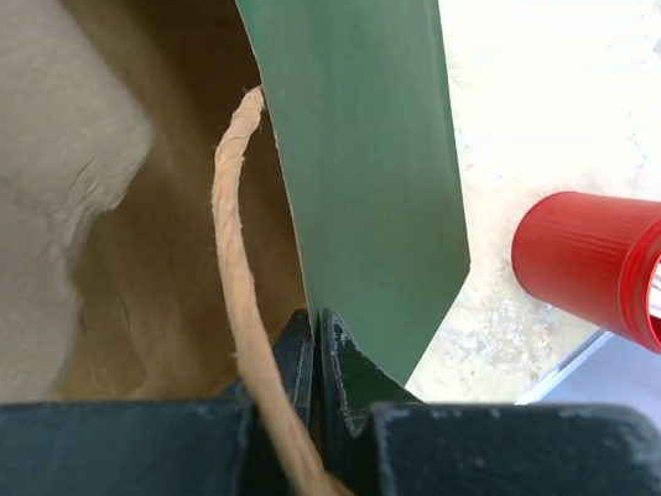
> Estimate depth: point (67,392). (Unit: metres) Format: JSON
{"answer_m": 0.195}
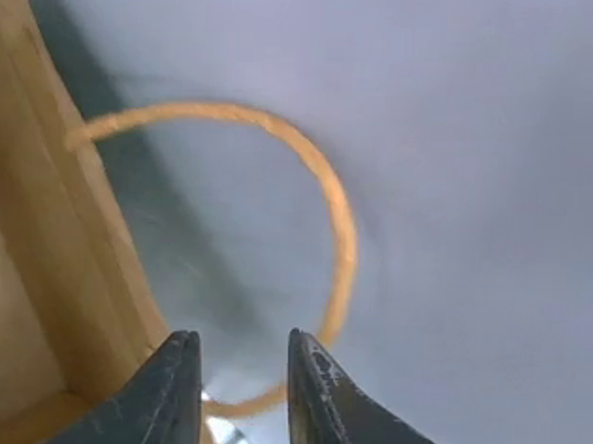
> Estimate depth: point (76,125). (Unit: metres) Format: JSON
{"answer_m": 0.225}
